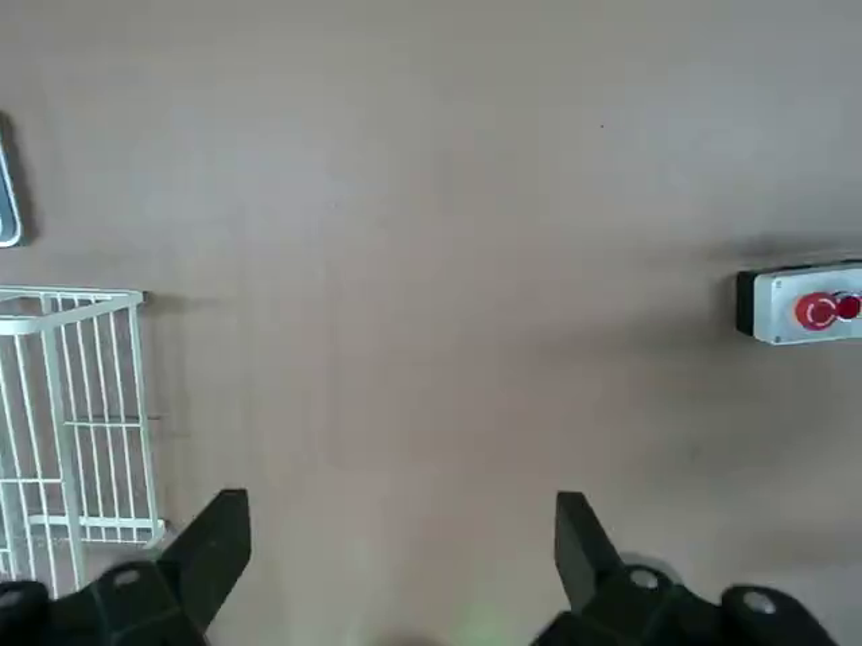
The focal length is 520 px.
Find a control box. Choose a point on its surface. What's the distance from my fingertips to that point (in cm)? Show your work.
Where the fingertips would meet: pixel (405, 499), depth ≈ 15.6 cm
Control box: pixel (803, 303), depth ≈ 51.3 cm
Forward = object depth - fingertip depth = 51.3 - 15.6 = 35.7 cm
Right of the fingertips ≈ 37.5 cm
Down from the fingertips ≈ -7.7 cm
Distance = √(forward² + right² + down²) = √(35.7² + 37.5² + (-7.7)²) = 52.3 cm
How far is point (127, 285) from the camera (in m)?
0.60
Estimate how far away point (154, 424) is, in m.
0.63
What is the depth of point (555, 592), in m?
0.67
